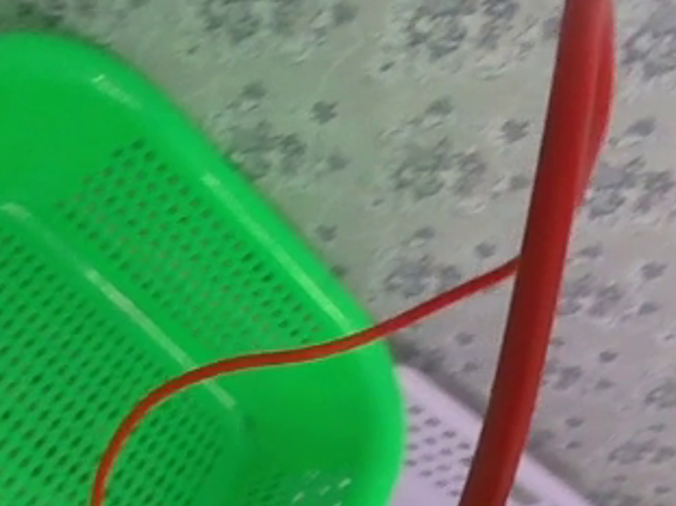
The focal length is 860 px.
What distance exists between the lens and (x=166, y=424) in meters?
0.445

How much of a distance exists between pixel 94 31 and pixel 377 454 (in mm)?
235

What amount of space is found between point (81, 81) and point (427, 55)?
147mm

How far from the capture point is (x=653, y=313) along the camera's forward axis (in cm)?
46.0

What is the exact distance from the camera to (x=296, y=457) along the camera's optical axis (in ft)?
1.477

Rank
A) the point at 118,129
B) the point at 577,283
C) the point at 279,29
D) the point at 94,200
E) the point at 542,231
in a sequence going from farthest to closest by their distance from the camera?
the point at 577,283, the point at 94,200, the point at 118,129, the point at 279,29, the point at 542,231

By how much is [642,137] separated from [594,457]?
1.014 ft

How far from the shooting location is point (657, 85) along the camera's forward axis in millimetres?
348

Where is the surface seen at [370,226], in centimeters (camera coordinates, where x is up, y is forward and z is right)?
(1.3, 45.9, 1.8)

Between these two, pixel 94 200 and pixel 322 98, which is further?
pixel 94 200

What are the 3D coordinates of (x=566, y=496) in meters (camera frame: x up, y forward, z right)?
(-0.158, 0.532, 0.148)

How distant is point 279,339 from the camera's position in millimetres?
444

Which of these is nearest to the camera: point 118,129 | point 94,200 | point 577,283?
point 118,129

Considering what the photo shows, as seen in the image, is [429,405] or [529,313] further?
[429,405]

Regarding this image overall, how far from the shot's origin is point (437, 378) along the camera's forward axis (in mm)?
561

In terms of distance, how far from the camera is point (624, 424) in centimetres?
55.5

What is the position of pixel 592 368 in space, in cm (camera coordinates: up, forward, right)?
(-7.1, 51.3, 15.7)

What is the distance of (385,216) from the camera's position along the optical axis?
0.448 meters

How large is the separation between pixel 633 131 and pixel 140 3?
21.8cm

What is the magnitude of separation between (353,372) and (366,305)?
90 millimetres

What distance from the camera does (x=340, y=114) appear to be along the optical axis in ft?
1.317

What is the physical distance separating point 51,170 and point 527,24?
0.745 ft

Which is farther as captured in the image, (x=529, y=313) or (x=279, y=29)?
(x=279, y=29)
